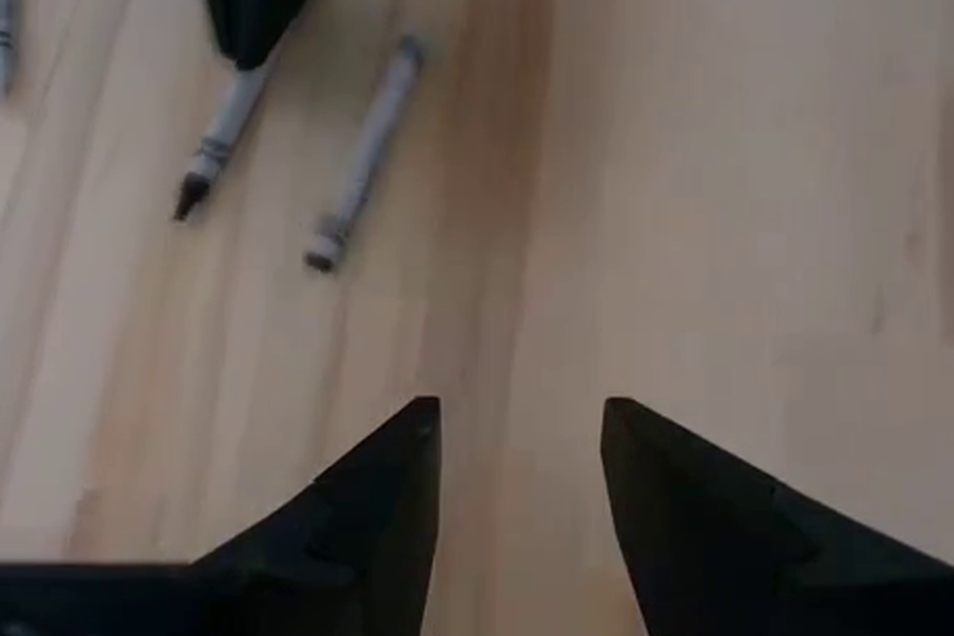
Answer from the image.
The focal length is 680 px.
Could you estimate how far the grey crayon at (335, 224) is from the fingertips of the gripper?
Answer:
10.9 centimetres
